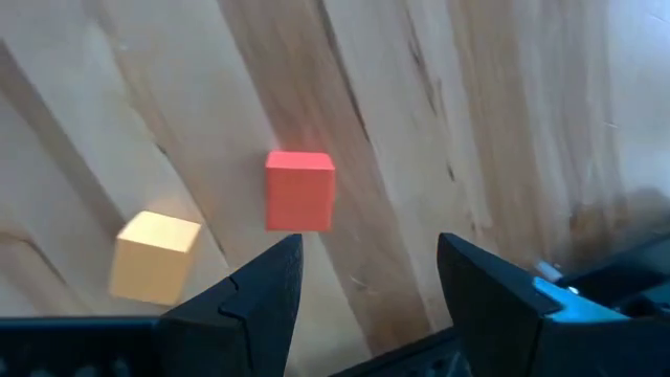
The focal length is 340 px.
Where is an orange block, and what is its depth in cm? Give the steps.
Pixel: (298, 171)
Opposite edges: (266, 191), (334, 191)
Span in pixels = 334 − 266 = 68 px
True span ≈ 2.9 cm
Depth = focal length × true span ÷ span in pixels = 340 × 2.9 ÷ 68 = 14.5 cm
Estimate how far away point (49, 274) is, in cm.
17.1
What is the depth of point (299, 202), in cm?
14.6
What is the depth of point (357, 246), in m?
0.189
